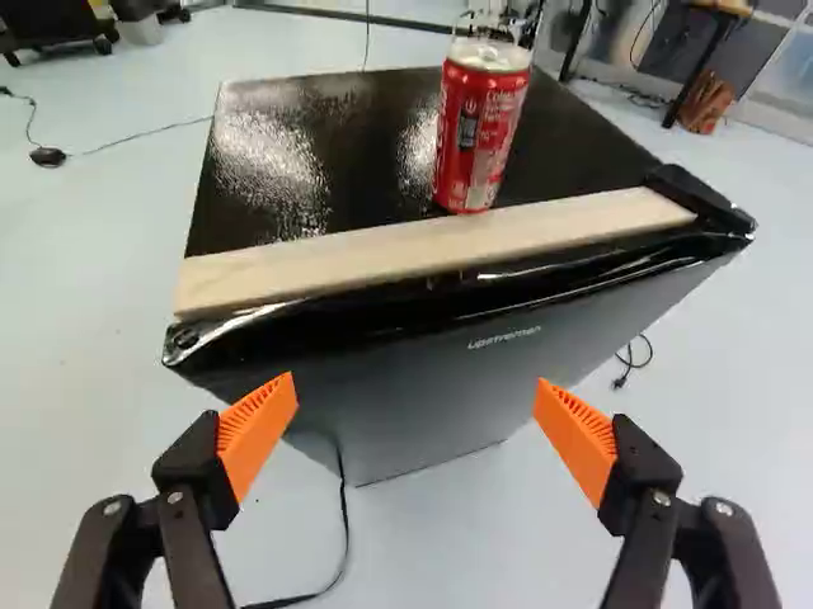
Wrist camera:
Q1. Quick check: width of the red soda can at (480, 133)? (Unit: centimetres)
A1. Around 5.5 centimetres.

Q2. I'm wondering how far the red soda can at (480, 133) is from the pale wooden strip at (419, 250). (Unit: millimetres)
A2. Around 90 millimetres.

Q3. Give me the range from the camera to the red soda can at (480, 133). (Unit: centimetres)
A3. Around 20.5 centimetres.

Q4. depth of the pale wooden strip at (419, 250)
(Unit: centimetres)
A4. Around 24.0 centimetres.

